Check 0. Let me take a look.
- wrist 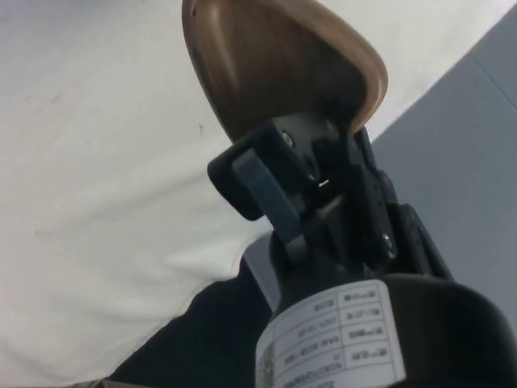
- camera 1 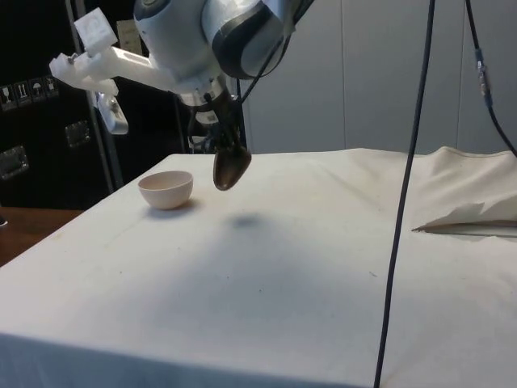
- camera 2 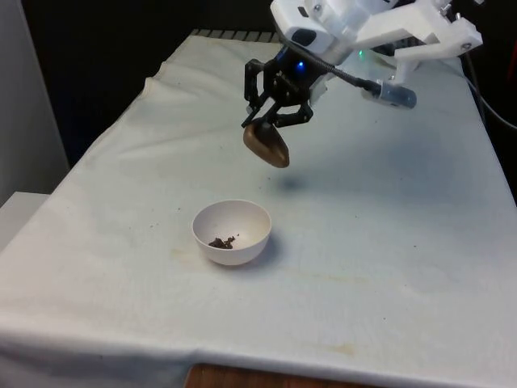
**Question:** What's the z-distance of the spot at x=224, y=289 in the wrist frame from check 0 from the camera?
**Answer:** Roughly 145.5 cm

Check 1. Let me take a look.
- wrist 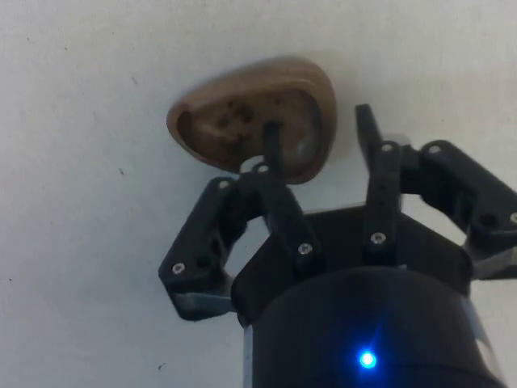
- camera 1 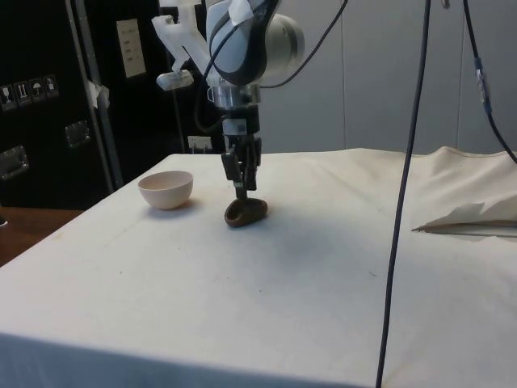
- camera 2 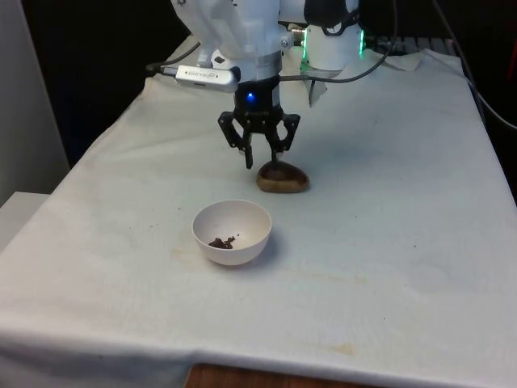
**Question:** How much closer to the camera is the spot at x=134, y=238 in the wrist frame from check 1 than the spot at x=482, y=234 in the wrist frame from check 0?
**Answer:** 66.5 cm

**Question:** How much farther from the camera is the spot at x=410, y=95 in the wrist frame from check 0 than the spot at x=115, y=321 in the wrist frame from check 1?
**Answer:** 14.3 cm

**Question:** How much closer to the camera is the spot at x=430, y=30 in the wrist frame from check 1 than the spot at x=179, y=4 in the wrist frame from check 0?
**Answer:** 6.6 cm

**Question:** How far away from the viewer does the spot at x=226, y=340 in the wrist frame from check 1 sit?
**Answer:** Roughly 46.3 cm

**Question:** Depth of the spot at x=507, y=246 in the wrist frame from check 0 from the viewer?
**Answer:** Roughly 101.4 cm

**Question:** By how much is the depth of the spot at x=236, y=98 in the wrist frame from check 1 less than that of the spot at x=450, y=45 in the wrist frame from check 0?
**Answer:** 26.9 cm

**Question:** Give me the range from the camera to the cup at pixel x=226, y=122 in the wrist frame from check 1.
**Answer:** Roughly 28.4 cm

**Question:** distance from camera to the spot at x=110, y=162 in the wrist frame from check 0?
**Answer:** Roughly 42.2 cm

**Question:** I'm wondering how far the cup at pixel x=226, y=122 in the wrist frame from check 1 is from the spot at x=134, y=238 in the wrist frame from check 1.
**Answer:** Roughly 13.9 cm

